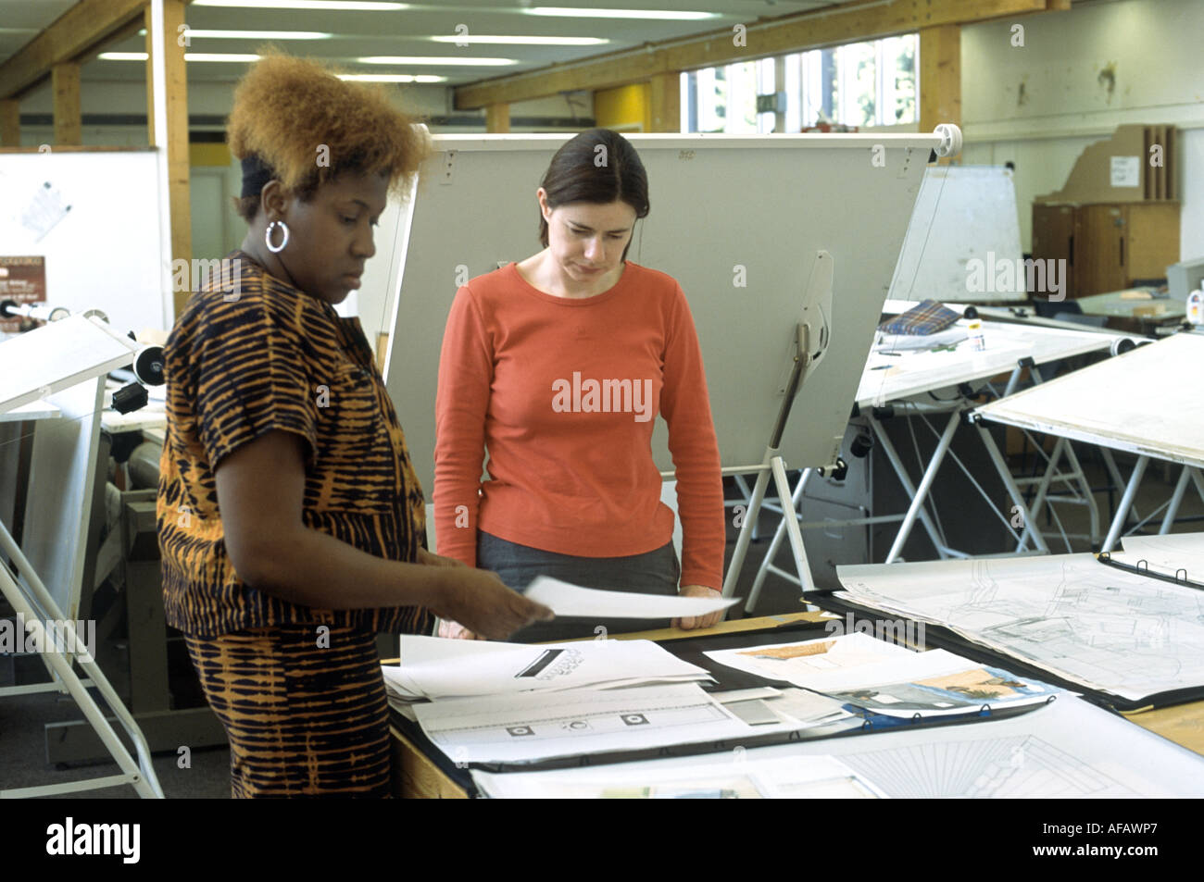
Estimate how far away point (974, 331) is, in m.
4.740
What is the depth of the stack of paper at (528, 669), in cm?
131.1
